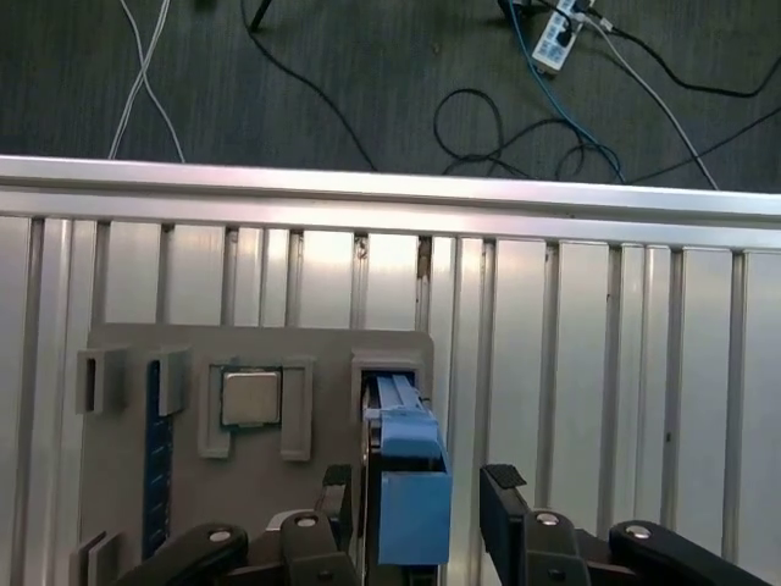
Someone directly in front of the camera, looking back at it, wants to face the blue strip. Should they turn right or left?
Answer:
right
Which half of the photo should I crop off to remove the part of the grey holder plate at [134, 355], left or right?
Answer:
left
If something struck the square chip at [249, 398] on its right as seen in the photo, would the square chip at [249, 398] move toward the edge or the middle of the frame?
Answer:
the edge
